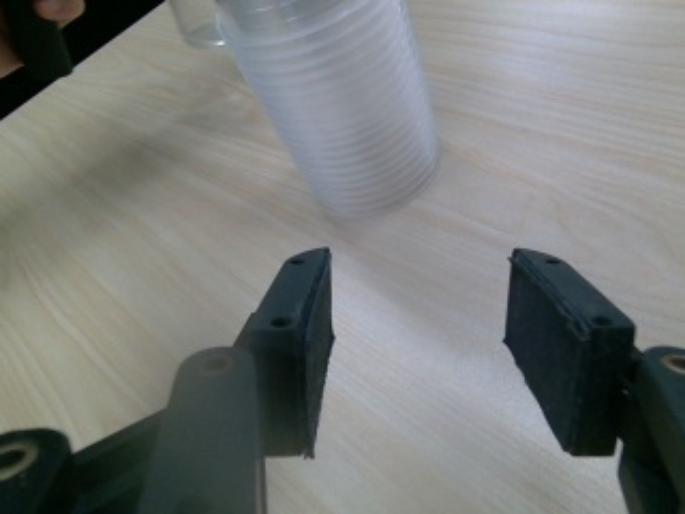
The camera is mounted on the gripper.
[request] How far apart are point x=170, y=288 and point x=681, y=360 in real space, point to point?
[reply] approx. 22.3 centimeters
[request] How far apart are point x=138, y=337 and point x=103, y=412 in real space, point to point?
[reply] approx. 3.6 centimeters
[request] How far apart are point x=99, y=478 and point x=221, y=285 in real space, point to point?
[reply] approx. 16.9 centimeters
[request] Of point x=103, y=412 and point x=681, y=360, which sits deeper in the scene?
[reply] point x=103, y=412
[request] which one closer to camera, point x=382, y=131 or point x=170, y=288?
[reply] point x=382, y=131
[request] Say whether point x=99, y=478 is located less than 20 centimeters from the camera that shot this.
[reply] yes
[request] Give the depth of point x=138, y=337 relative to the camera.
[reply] approx. 22.9 centimeters
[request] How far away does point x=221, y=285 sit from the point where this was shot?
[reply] approx. 22.9 centimeters
